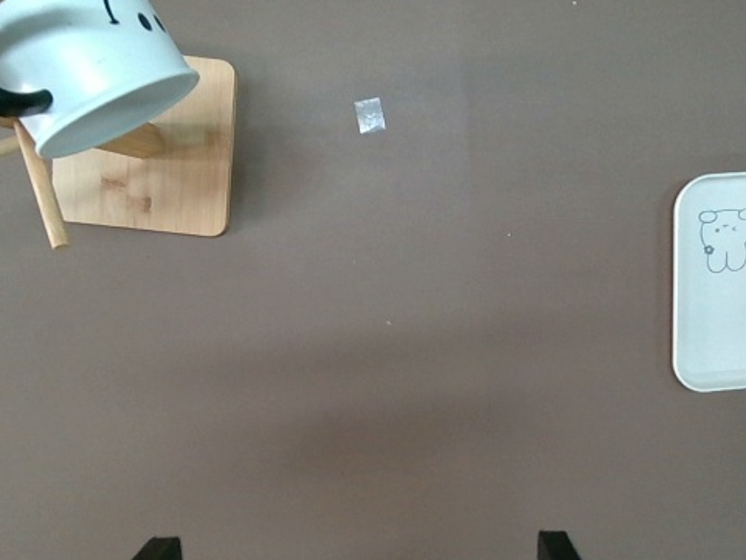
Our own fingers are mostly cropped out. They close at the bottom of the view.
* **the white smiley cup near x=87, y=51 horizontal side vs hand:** left
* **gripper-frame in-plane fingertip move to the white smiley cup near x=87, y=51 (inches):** left 5.5 and up 7.0
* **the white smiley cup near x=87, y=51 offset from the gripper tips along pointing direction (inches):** 5.3
